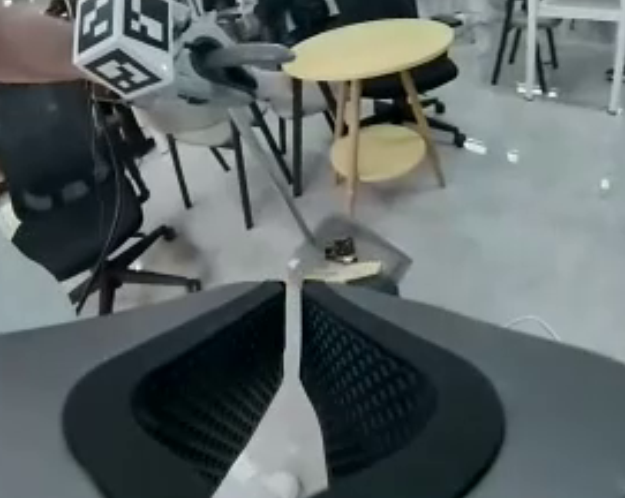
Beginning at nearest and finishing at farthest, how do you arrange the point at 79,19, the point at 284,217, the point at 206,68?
the point at 79,19 < the point at 206,68 < the point at 284,217

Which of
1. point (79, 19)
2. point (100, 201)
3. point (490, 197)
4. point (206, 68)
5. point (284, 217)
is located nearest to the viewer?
point (79, 19)

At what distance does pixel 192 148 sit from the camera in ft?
7.166

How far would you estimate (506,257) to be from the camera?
1.180m

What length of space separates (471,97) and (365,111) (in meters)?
0.682

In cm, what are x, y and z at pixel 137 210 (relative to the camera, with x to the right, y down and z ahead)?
(-53.9, -9.1, 102.5)

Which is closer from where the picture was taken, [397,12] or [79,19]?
[79,19]

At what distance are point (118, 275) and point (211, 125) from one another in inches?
26.48

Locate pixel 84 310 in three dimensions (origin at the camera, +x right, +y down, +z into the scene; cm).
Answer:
(-92.3, 30.9, 136.2)

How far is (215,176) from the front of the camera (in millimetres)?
1902

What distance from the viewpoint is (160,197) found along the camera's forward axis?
1851 mm

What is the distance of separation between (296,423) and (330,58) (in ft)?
3.481

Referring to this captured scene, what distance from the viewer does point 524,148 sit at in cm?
151.4

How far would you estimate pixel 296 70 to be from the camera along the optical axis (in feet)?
3.125

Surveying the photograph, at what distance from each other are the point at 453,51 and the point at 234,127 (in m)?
2.233

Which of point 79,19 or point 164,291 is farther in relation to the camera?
point 164,291

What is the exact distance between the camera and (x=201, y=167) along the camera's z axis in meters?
1.997

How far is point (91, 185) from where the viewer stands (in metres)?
1.302

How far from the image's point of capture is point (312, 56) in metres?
1.021

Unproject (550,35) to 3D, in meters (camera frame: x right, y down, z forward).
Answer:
(1.666, -1.296, 1.798)

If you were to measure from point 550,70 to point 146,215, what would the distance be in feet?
8.991

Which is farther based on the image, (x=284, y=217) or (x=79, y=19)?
(x=284, y=217)

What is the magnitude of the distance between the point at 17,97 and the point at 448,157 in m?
1.909
